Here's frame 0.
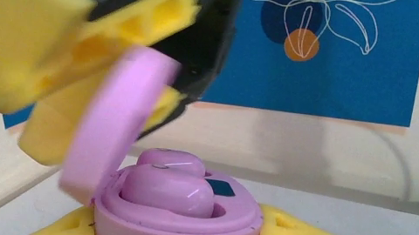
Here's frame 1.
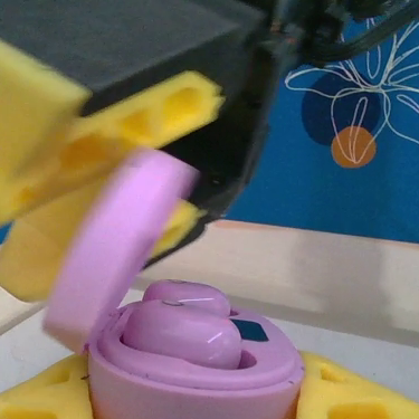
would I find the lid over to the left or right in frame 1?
Left.

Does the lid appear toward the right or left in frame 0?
Left.

